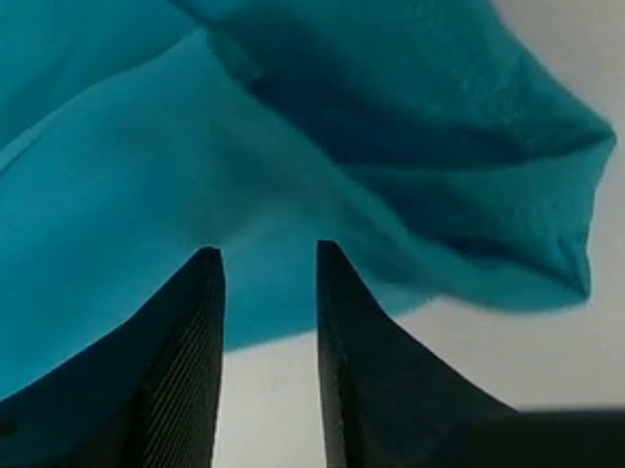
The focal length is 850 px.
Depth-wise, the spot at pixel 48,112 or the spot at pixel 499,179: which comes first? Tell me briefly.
the spot at pixel 499,179
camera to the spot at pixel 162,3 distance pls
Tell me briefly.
The depth is 15.3 centimeters.
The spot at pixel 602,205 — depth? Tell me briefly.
About 15.7 centimeters from the camera.
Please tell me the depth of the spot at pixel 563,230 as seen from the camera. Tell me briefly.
Maybe 15.5 centimeters.
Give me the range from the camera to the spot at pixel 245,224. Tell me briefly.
I'd estimate 17.5 centimeters.
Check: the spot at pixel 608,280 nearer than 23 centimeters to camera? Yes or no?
yes
